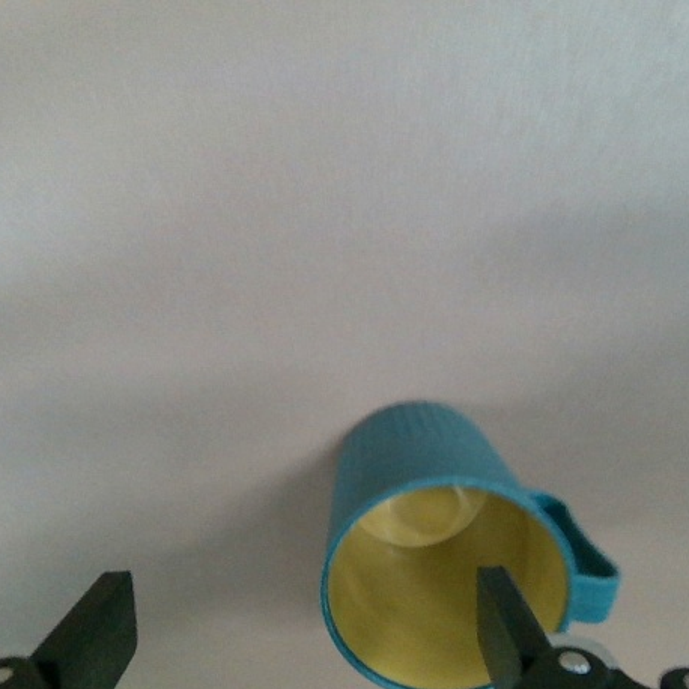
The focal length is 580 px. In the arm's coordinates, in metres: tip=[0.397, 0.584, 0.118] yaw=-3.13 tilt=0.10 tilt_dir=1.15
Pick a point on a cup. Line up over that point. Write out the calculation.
Cup: pixel (431, 507)
Spot straight below the gripper: (331, 438)
Gap right in the image ≈ 0.047 m
Gap up in the image ≈ -0.031 m
Image right, in the arm's axes = (cos(yaw), sin(yaw)) = (cos(-3.13), sin(-3.13)) = (-1.000, -0.012)
Image up, in the arm's axes = (-sin(yaw), cos(yaw)) = (0.012, -1.000)
Move = gap right × image right + gap up × image up = 0.047 × (-1.000, -0.012) + (-0.031) × (0.012, -1.000) = (-0.047, 0.030) m
Goal = tip + move = (0.397, 0.584) + (-0.047, 0.030) = (0.350, 0.614) m
Length of the move = √((-0.047)² + 0.030²) = 0.056 m
Lined up to begin with (within 0.02 m)? 0.056 ≥ 0.02, so no
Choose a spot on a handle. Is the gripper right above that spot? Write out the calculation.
Handle: pixel (594, 582)
Spot straight below the gripper: (331, 438)
Gap right in the image ≈ 0.097 m
Gap up in the image ≈ -0.025 m
Image right, in the arm's axes = (cos(yaw), sin(yaw)) = (cos(-3.13), sin(-3.13)) = (-1.000, -0.012)
Image up, in the arm's axes = (-sin(yaw), cos(yaw)) = (0.012, -1.000)
Move = gap right × image right + gap up × image up = 0.097 × (-1.000, -0.012) + (-0.025) × (0.012, -1.000) = (-0.097, 0.024) m
Goal = tip + move = (0.397, 0.584) + (-0.097, 0.024) = (0.300, 0.608) m
Length of the move = √((-0.097)² + 0.024²) = 0.100 m
Lined up (within 0.02 m)? 0.100 ≥ 0.02, so no
